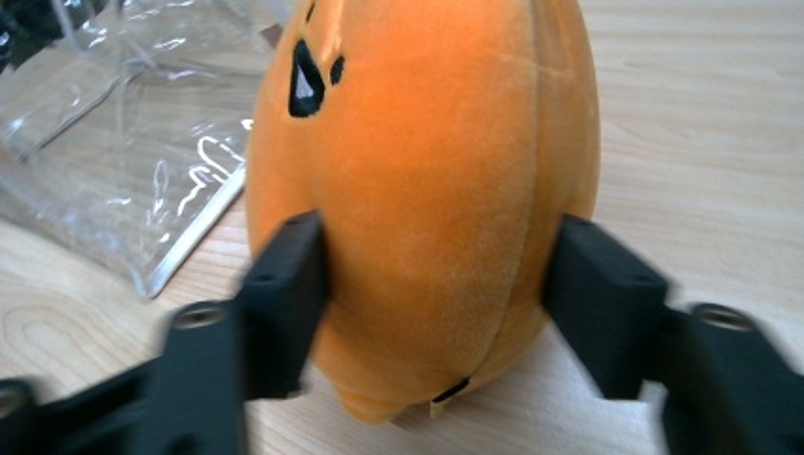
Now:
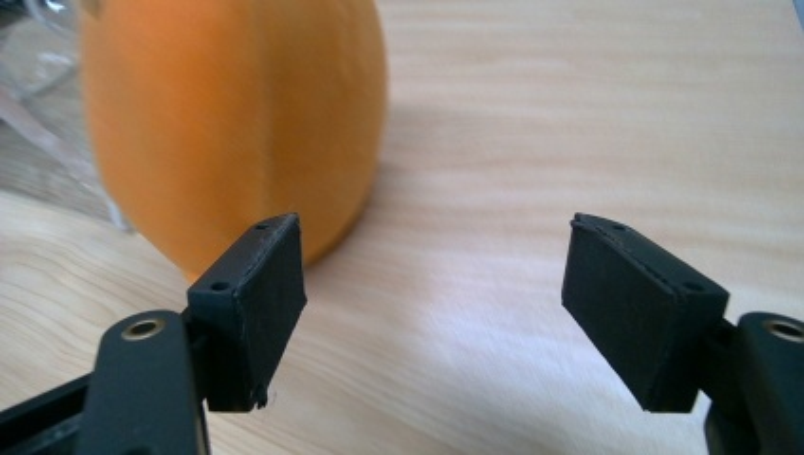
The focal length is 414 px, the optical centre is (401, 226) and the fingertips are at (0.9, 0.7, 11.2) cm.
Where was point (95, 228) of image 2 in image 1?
[119, 289]
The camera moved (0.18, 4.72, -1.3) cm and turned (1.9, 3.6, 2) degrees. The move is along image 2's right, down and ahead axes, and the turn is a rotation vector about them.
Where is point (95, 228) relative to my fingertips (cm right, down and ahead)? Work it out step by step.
In image 1: (119, 289)
Lens distortion: small
Without the rotation = (119, 289) rotated by (-1.9, -3.6, -2) degrees = (80, 317)
Disparity in y = 317 - 228 = 89 px
Pixels from centre = 317 - 226 = 91 px
Depth = (focal length * move down - pixels from centre * move ahead) / disparity = (414 * 4.72 - 91 * (-1.3)) / 89 = (1954.08 - (-118.3)) / 89 = 2072.38 / 89 = 23.3 cm
Right of the camera: about -17.4 cm
Down from the camera: about 0.1 cm
From the fingertips = (right, down, depth) - fingertips = (-17.4, 0.1, 23.3) - (0.9, 0.7, 11.2) = (-18.3, -0.6, 12.1) cm
Would the fingertips close on that exact spot? no
